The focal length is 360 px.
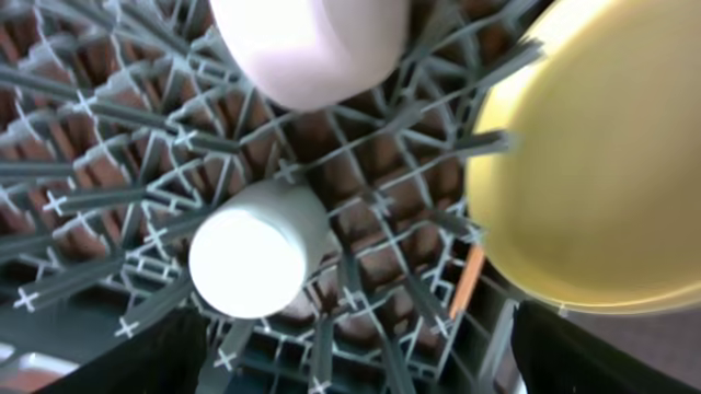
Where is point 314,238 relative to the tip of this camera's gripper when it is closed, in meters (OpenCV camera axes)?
(-0.021, -0.011, 0.106)

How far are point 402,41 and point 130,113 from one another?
16.5 centimetres

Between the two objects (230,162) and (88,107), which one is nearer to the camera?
(88,107)

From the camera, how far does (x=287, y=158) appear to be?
26.9 centimetres

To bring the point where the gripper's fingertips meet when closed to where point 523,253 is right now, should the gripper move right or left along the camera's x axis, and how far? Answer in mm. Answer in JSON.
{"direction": "right", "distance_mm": 98}

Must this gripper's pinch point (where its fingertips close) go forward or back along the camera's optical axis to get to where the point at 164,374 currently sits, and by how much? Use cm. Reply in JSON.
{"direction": "back", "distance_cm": 1.8}

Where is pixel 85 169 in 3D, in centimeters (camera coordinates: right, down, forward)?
(-19.9, -2.1, 26.3)

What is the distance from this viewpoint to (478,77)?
256 millimetres

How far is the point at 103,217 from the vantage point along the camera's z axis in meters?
0.265

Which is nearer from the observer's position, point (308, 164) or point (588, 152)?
point (588, 152)

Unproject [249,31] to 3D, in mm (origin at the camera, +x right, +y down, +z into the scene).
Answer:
(-47, -75, 160)

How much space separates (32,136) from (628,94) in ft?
1.235

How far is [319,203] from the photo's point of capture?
252mm

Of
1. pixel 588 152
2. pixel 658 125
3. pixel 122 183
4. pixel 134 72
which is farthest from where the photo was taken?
pixel 122 183

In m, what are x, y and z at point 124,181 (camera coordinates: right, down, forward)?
(-0.173, -0.013, 0.267)

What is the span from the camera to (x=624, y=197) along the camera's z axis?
0.170 m

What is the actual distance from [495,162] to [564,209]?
0.059 m

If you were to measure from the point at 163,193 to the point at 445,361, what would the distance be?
24.7 centimetres

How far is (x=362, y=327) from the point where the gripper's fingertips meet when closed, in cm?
20.2

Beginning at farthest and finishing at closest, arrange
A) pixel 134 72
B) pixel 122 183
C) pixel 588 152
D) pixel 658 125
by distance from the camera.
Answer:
pixel 122 183 > pixel 134 72 > pixel 588 152 > pixel 658 125

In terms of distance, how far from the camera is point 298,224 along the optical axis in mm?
180

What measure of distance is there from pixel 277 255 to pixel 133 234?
16.5 cm

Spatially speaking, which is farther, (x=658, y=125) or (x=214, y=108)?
(x=214, y=108)

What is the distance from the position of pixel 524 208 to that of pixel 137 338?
8.24 inches

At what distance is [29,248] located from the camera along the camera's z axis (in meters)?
0.239

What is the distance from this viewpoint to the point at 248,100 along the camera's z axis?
25.7 centimetres

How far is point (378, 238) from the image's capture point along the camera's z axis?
0.915 ft
